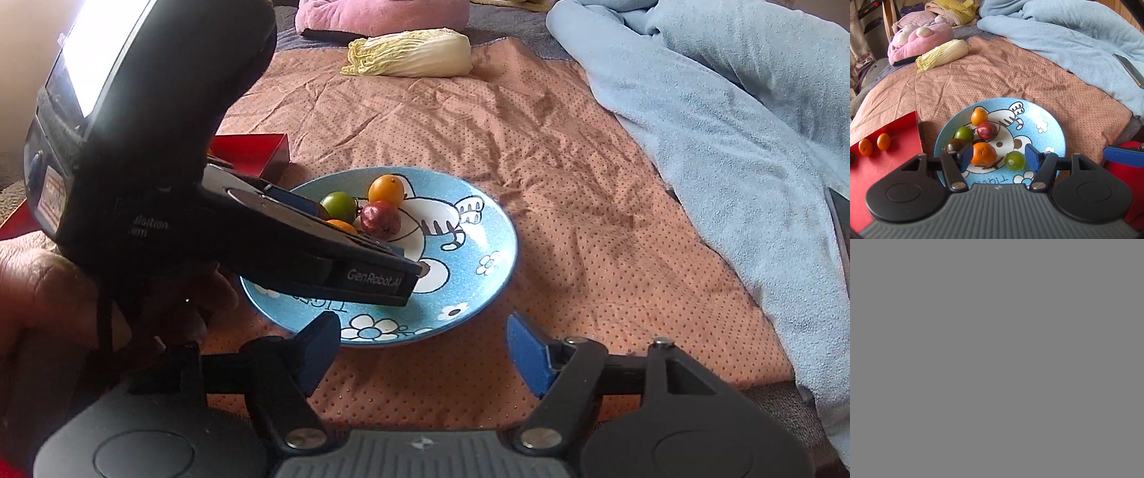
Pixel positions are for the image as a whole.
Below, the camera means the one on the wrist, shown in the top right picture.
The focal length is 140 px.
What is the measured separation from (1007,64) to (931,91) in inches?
9.34

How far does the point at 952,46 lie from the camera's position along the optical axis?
419 mm

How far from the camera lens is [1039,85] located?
31.1cm

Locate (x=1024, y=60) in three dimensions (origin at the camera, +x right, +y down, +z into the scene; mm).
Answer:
(84, -175, 423)

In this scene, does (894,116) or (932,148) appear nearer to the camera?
(932,148)

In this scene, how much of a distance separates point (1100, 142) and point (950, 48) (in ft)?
1.66

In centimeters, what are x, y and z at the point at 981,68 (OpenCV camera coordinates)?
(-5.4, -13.2, 38.9)

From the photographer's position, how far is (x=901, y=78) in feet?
1.38

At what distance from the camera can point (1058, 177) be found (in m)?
0.16

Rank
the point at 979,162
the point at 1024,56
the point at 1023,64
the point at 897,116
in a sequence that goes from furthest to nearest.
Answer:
the point at 1024,56 > the point at 1023,64 > the point at 897,116 > the point at 979,162

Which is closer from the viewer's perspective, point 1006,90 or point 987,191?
point 987,191

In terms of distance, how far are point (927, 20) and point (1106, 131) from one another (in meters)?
1.35

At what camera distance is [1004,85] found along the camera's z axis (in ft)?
1.05

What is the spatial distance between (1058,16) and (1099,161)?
0.49 meters

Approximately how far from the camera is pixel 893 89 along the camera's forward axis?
1.239ft

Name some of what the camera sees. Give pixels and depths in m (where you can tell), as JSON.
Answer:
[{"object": "pink plush cushion", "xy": [921, 40], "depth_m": 0.453}, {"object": "phone", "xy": [1129, 69]}, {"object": "blue blanket", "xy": [1070, 33], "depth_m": 0.349}, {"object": "napa cabbage", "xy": [942, 55], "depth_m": 0.421}, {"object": "blue cartoon plate", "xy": [1050, 117], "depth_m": 0.218}, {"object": "red box lid", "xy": [895, 165]}]

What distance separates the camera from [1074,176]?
0.06m

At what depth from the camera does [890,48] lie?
52.1 centimetres
